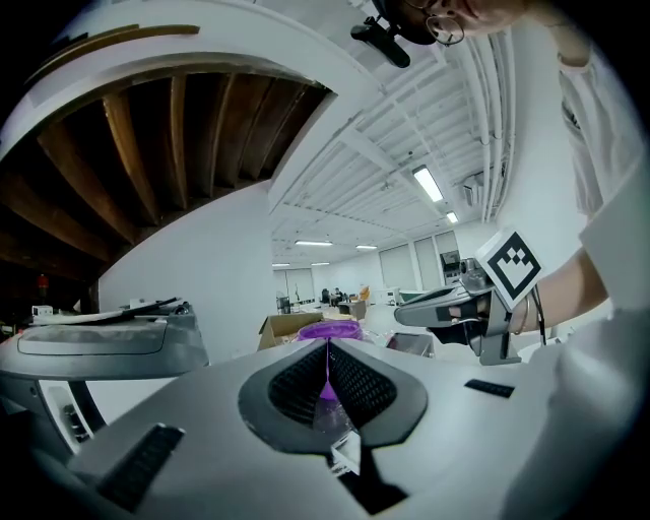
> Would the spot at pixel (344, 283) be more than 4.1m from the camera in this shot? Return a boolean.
True
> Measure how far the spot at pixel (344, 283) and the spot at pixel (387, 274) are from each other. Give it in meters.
The actual distance between the spot at pixel (344, 283) and the spot at pixel (387, 274) is close to 1.55m.
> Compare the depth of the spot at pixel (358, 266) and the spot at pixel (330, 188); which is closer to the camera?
Looking at the spot at pixel (358, 266) and the spot at pixel (330, 188), the camera sits closer to the spot at pixel (330, 188).
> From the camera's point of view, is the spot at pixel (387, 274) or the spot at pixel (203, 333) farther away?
Given the spot at pixel (203, 333) and the spot at pixel (387, 274), the farther one from the lens is the spot at pixel (387, 274).
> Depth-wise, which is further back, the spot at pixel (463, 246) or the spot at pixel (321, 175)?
For the spot at pixel (463, 246) versus the spot at pixel (321, 175), the deeper object is the spot at pixel (463, 246).
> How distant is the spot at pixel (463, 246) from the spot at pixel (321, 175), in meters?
The distance from the spot at pixel (321, 175) to the spot at pixel (463, 246) is 4.82m.
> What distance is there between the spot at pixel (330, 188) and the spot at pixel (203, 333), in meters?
A string stretched from the spot at pixel (330, 188) to the spot at pixel (203, 333) would measure 2.49m.
